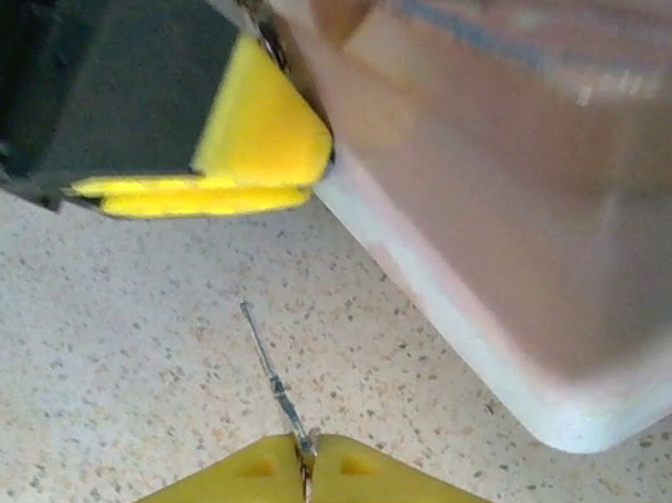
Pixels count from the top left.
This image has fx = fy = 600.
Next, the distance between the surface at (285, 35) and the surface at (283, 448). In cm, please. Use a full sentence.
The distance of the surface at (285, 35) from the surface at (283, 448) is about 10.9 cm.
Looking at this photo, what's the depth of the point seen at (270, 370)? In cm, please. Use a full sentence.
In camera coordinates, the point seen at (270, 370) has a depth of 24.3 cm.
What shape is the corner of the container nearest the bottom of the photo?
It is a rounded corner.
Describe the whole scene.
Yellow gripper fingers at the bottom edge meet around the end of a thin metal piece, above a pale speckled surface. A black device with yellow parts comes in from the upper left. A blurry pinkish-brown container with a pale rim fills much of the right side.
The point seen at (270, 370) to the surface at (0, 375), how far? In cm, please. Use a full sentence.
The distance separating the point seen at (270, 370) and the surface at (0, 375) is roughly 15.5 cm.
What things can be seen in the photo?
There is a thin metal piece, yellow gripper fingers, a black and yellow device, and a pinkish container with a pale rim on a speckled surface.
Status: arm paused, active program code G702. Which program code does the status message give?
G702
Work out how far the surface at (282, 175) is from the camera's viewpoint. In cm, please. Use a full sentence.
Measured from the camera, the surface at (282, 175) is 15.2 cm away.
